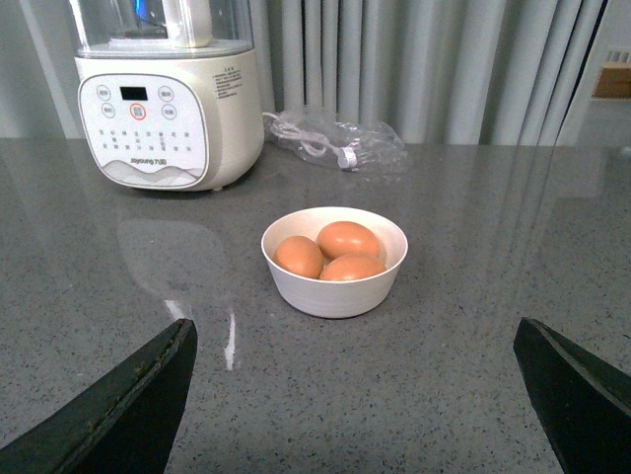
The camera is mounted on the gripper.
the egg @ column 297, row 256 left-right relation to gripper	Left.
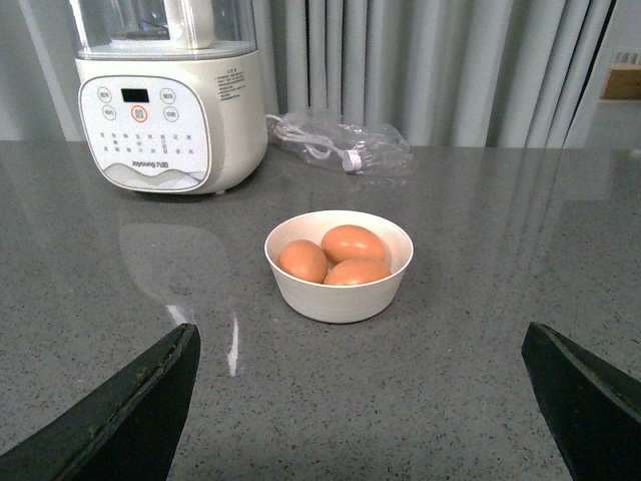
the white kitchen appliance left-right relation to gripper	Left.
